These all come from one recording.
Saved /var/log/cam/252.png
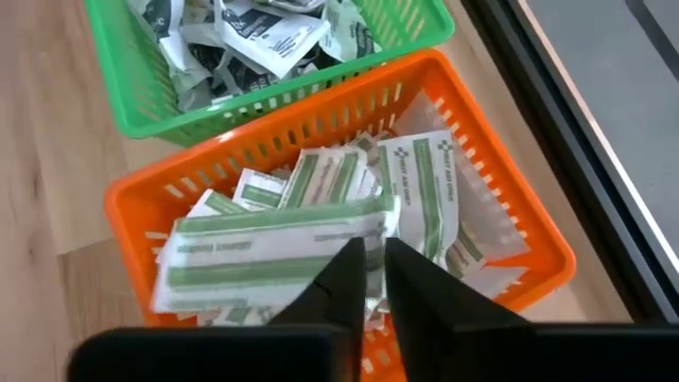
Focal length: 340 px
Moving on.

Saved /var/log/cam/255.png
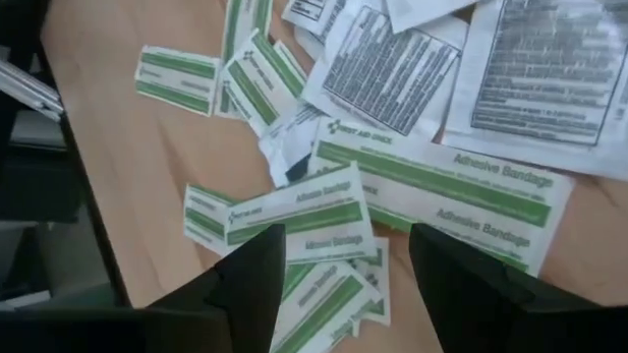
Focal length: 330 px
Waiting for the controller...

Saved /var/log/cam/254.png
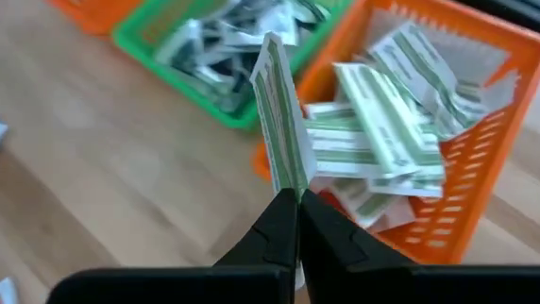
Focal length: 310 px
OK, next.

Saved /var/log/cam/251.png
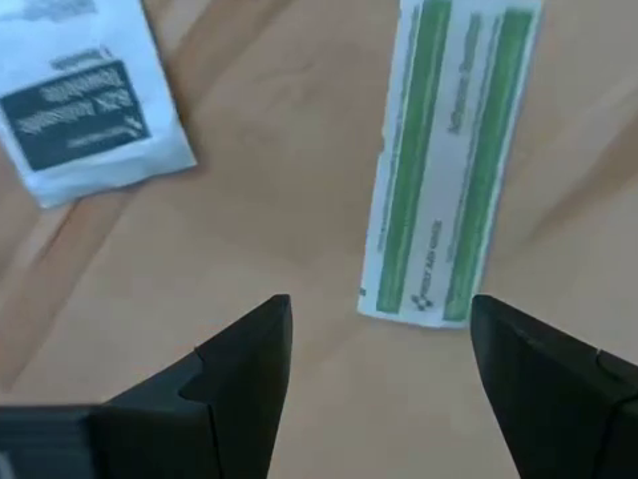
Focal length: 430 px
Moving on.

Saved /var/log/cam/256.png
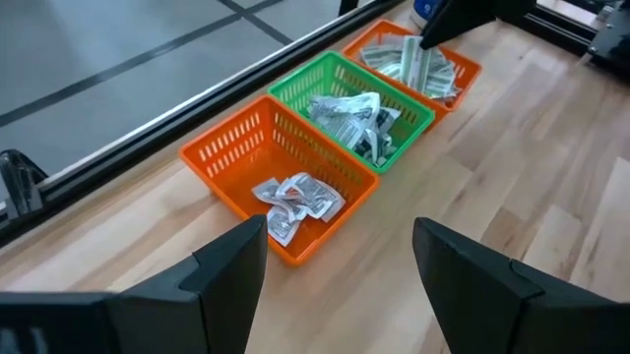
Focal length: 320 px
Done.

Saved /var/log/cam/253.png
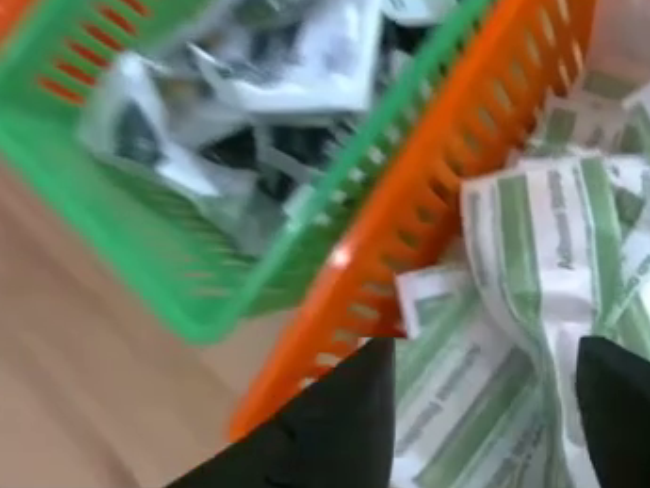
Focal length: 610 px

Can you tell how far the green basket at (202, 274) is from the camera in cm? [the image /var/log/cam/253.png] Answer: Looks like 17.0 cm.
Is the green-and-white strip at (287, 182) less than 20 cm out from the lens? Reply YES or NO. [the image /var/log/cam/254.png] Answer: YES
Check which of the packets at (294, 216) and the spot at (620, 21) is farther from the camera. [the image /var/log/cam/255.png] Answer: The packets at (294, 216) is the more distant one.
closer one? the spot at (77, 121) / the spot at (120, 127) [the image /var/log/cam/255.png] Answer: That would be the spot at (120, 127).
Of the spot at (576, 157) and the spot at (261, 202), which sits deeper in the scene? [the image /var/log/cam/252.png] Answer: The spot at (576, 157), by depth.
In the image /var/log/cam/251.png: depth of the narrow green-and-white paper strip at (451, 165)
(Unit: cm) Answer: Estimated at 11.4 cm.
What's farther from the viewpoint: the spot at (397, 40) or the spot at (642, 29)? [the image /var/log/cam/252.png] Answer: I'd go with the spot at (642, 29).
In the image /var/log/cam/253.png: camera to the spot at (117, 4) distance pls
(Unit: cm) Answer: The camera is 20.1 cm from the spot at (117, 4).
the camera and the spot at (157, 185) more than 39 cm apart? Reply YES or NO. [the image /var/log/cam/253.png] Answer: NO
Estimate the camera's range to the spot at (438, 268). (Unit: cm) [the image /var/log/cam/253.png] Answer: 14.4 cm.
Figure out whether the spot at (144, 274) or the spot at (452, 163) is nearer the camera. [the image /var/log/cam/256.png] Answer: The spot at (144, 274) is in front.
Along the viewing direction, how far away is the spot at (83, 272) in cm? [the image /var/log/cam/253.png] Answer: Its depth is about 24.1 cm.
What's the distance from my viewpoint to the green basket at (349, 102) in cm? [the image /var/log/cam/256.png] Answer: It's about 36.9 cm away.
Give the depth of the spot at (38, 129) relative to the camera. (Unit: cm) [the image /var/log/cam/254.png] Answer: The depth is 24.5 cm.
